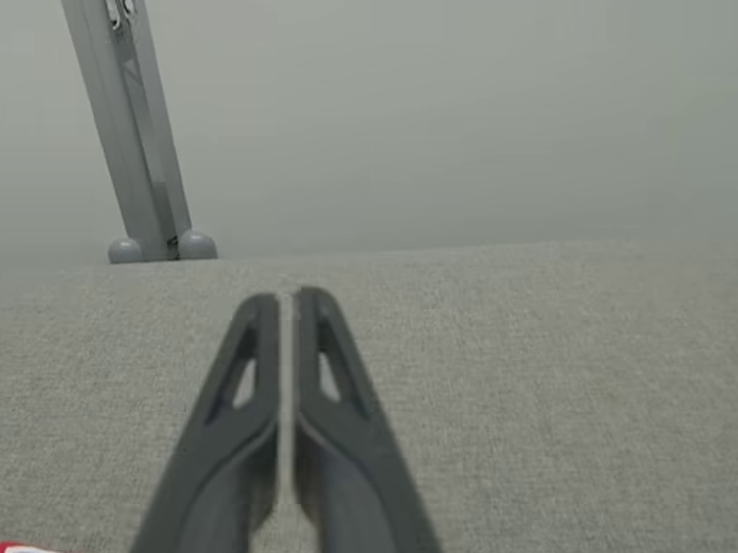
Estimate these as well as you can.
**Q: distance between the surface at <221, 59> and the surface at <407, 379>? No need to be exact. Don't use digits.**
Forty-four centimetres.

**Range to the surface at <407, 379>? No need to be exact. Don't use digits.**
Thirty-two centimetres.

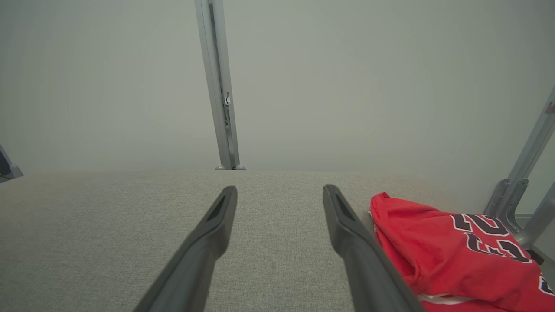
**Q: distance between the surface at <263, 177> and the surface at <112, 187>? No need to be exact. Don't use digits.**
Thirty-one centimetres.

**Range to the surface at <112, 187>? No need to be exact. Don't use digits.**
Forty-four centimetres.

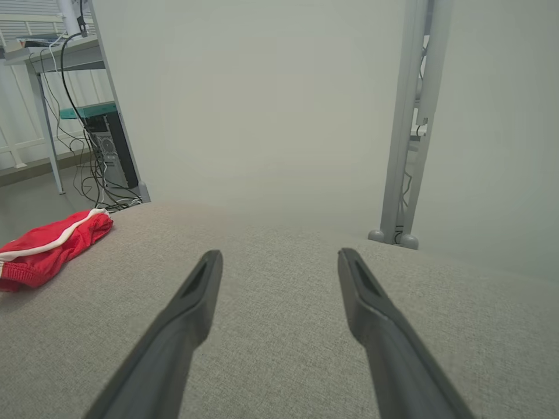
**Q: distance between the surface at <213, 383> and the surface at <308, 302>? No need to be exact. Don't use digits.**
Twelve centimetres.

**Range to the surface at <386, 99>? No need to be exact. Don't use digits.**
Sixty-one centimetres.

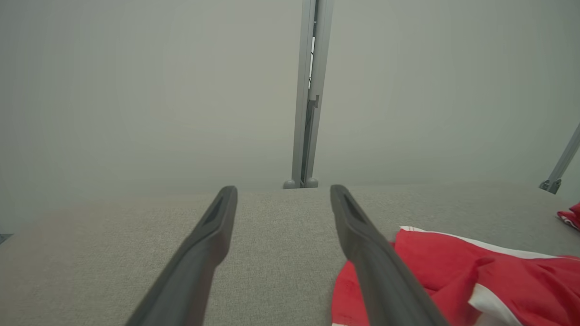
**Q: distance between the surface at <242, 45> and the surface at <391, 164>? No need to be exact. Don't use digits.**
Fifty-nine centimetres.

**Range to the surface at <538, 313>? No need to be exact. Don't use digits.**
Seventeen centimetres.

